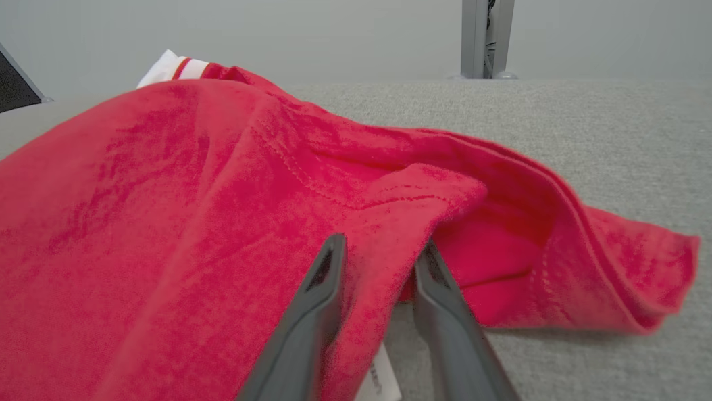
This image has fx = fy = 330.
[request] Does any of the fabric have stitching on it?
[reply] Yes, there are lines of stitching on the fabric.
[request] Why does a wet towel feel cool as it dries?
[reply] It feels cool because evaporating water carries heat away.
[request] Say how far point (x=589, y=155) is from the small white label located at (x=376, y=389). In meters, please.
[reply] 0.141 m
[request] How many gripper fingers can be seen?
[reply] Two gripper fingers can be seen.
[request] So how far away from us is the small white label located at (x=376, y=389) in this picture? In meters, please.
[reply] 0.090 m
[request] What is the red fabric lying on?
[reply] The red fabric is lying on a grey surface.
